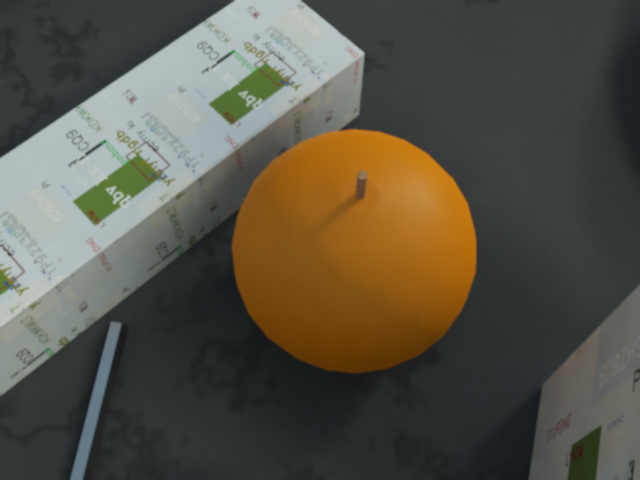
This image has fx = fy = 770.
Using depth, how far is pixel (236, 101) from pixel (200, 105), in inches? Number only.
0.5

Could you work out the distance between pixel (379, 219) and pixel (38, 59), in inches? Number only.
6.9

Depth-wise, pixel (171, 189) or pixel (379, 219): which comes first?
pixel (379, 219)

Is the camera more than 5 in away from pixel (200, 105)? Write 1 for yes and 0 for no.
1

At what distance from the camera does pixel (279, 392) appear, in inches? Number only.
9.5

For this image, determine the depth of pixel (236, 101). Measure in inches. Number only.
9.7

